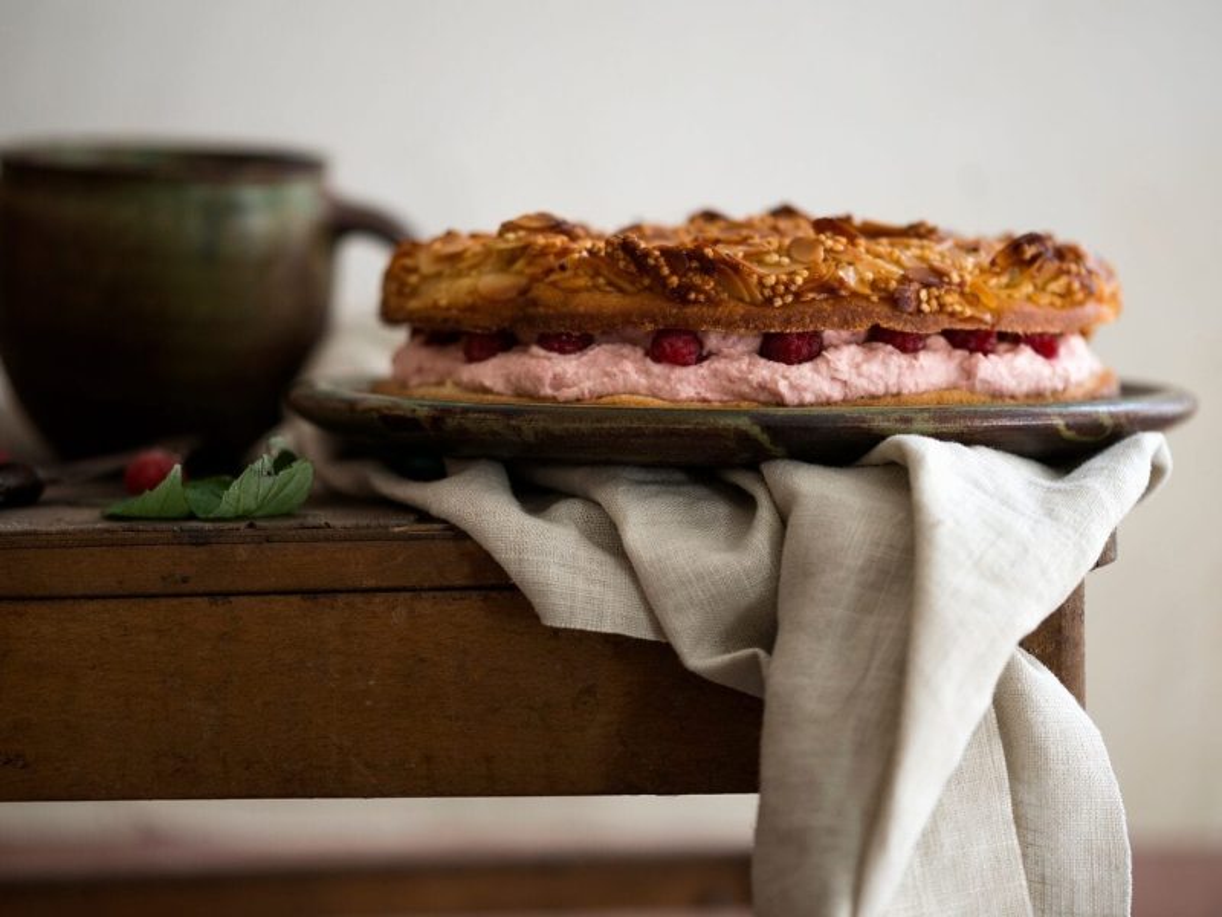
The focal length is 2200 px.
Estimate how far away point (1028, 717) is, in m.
0.626
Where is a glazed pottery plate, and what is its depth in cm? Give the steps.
Location: (723, 427)
Edges: (301, 414), (1193, 408)
Span in pixels = √((1193 - 301)² + (414 - 408)²) = 892 px
True span ≈ 27.0 cm
Depth = focal length × true span / span in pixels = 2200 × 27.0 / 892 = 66.6 cm
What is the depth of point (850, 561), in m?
0.616
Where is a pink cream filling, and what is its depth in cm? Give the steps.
Location: (747, 369)
Edges: (393, 369), (1095, 369)
Span in pixels = 1095 - 393 = 702 px
True span ≈ 21.9 cm
Depth = focal length × true span / span in pixels = 2200 × 21.9 / 702 = 68.6 cm
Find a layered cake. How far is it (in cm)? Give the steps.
Location: (746, 317)
Edges: (385, 311), (1118, 311)
Span in pixels = 1118 - 385 = 733 px
True span ≈ 22.9 cm
Depth = focal length × true span / span in pixels = 2200 × 22.9 / 733 = 68.7 cm
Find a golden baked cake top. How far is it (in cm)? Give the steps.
Location: (749, 280)
Edges: (388, 274), (1115, 280)
Span in pixels = √((1115 - 388)² + (280 - 274)²) = 727 px
True span ≈ 22.6 cm
Depth = focal length × true span / span in pixels = 2200 × 22.6 / 727 = 68.4 cm
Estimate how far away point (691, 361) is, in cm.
67.9
